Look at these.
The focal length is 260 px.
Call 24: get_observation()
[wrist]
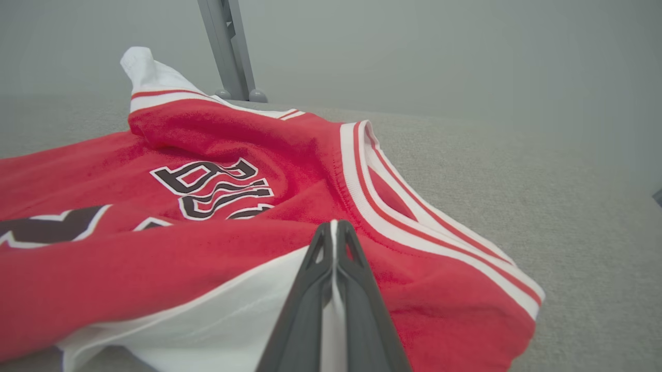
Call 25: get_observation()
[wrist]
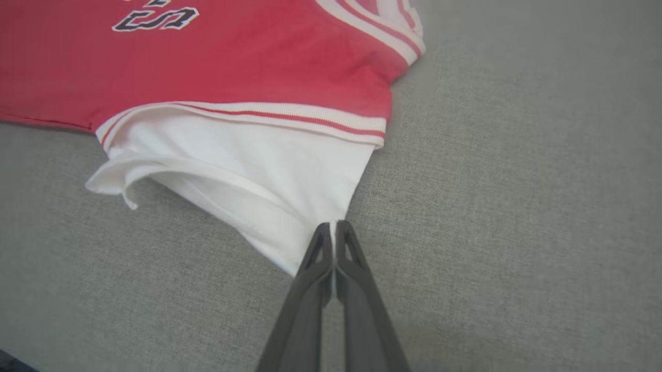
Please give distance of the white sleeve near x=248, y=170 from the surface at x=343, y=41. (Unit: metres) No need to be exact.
Best guess: 0.10 m.
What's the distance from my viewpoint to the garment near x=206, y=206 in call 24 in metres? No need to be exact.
The depth is 0.14 m.
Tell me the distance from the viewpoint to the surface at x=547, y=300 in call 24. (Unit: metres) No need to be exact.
Somewhere near 0.13 m.
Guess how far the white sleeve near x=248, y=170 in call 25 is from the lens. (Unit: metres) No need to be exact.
Roughly 0.13 m from the viewpoint.
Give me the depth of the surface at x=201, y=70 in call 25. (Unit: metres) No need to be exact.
The depth is 0.15 m.
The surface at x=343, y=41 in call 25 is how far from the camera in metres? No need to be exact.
Approximately 0.15 m.
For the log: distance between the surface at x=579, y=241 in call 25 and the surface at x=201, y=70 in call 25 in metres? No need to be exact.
About 0.23 m apart.
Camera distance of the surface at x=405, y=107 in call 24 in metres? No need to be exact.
0.53 m or so.
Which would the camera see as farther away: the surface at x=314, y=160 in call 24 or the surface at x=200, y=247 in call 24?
Farther: the surface at x=314, y=160 in call 24
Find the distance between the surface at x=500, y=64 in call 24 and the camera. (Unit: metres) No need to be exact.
That's 0.43 m.
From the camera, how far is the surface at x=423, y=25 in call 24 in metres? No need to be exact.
0.41 m from the camera.
